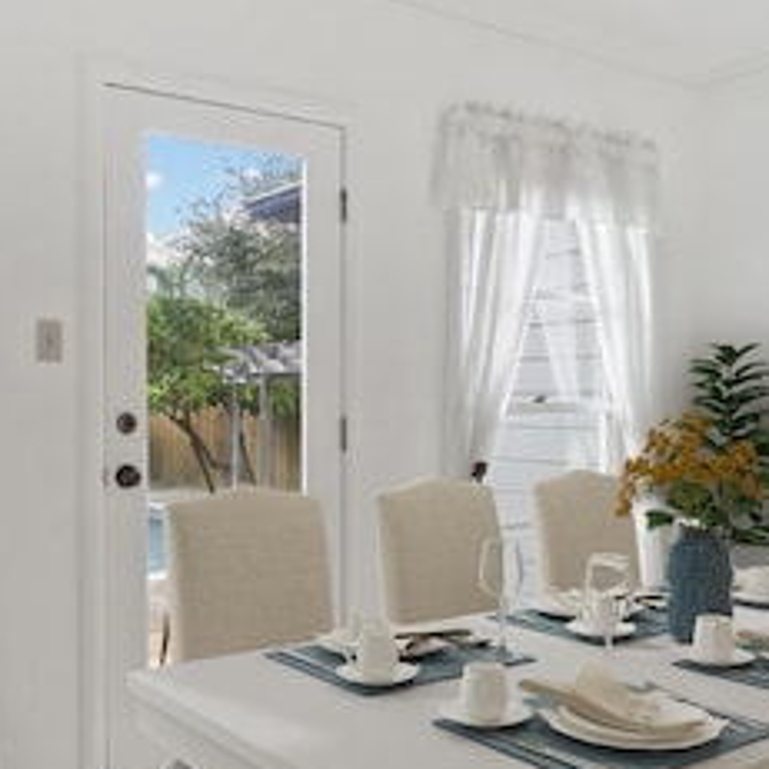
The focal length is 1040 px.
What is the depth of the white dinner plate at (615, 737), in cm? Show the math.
Opposite edges: (542, 720), (726, 726)
Real size ≈ 26.8 cm
Size in the image = √((726 - 542)² + (726 - 720)²) = 184 px
Distance from the camera = focal length · real size / size in the image = 1040 · 26.8 / 184 = 151.5 cm
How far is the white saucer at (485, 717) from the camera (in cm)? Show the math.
Opposite edges: (438, 716), (532, 717)
Real size ≈ 14.7 cm
Size in the image = √((532 - 438)² + (717 - 716)²) = 94 px
Distance from the camera = focal length · real size / size in the image = 1040 · 14.7 / 94 = 162.6 cm
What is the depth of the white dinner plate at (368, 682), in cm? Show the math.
Opposite edges: (333, 675), (418, 675)
Real size ≈ 15.2 cm
Size in the image = 418 - 333 = 85 px
Distance from the camera = focal length · real size / size in the image = 1040 · 15.2 / 85 = 186.0 cm
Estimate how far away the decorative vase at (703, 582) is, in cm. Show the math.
Opposite edges: (687, 523), (687, 643)
Real size ≈ 24.7 cm
Size in the image = 643 - 523 = 120 px
Distance from the camera = focal length · real size / size in the image = 1040 · 24.7 / 120 = 214.1 cm
